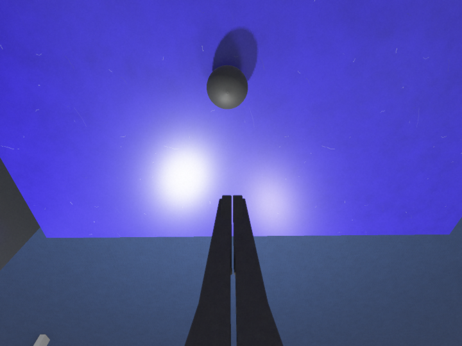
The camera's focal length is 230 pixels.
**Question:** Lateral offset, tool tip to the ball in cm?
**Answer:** Maybe 0.5 centimeters left.

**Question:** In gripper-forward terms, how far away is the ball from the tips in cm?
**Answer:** About 26.3 centimeters along the axis.

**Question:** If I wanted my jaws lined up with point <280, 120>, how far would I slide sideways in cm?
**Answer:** 9.3 centimeters right, approximately.

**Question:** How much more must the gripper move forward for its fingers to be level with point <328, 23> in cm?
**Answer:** Approximately 33.4 centimeters.

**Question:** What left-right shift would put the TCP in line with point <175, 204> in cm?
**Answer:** Probably 12.9 centimeters left.

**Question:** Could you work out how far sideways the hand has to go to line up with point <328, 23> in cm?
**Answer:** For point <328, 23>: 15.2 centimeters right.

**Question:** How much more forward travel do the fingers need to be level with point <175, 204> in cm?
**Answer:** 31.7 centimeters forward.

